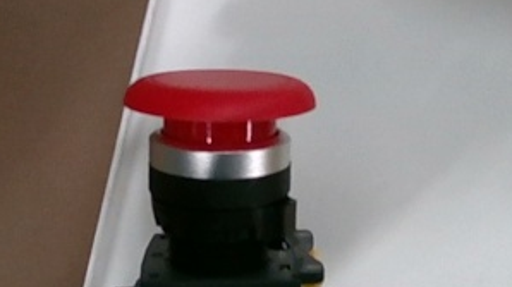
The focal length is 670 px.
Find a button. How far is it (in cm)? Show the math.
Pixel: (220, 97)
Opposite edges: (131, 109), (310, 109)
Size in pixels = 310 − 131 = 179 px
Actual size ≈ 4.0 cm
Depth = focal length × actual size ÷ size in pixels = 670 × 4.0 ÷ 179 = 15.0 cm
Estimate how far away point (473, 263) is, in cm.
22.3
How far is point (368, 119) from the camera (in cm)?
21.4
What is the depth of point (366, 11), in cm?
20.9
